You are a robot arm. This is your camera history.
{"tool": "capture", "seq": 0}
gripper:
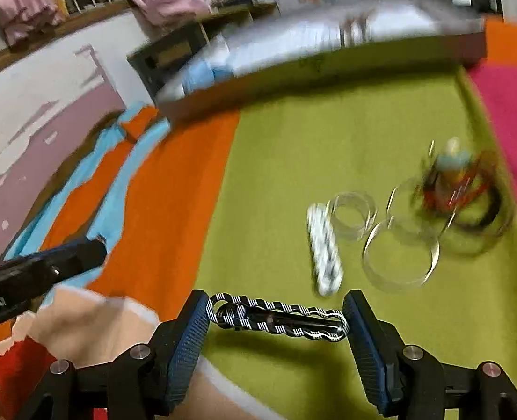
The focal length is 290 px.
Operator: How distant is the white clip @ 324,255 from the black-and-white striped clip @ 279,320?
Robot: 2.4 inches.
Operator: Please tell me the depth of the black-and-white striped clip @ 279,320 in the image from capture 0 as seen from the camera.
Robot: 4.0 inches.
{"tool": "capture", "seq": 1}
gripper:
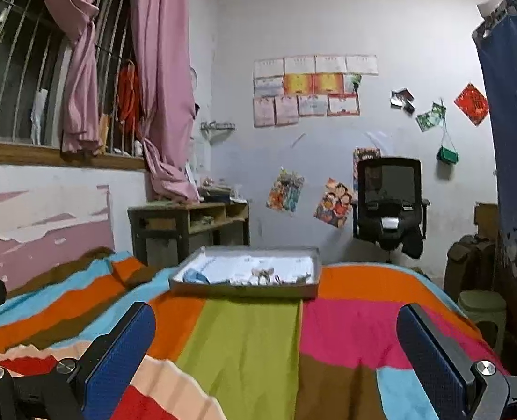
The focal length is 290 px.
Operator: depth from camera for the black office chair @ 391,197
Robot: 71.0 inches.
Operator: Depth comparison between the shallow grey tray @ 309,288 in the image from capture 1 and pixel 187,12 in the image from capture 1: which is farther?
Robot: Pixel 187,12 in the image from capture 1.
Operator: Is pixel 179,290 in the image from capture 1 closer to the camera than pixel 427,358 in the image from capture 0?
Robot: No.
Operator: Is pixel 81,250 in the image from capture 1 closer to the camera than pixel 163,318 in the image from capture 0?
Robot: No.
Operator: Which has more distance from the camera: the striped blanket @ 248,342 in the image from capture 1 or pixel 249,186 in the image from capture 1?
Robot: Pixel 249,186 in the image from capture 1.
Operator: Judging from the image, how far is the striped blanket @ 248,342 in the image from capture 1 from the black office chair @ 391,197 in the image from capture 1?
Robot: 64.2 inches.
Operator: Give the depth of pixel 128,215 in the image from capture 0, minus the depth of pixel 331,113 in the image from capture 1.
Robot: -82.4 inches.
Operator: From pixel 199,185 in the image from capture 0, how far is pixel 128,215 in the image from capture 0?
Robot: 5.5 inches.
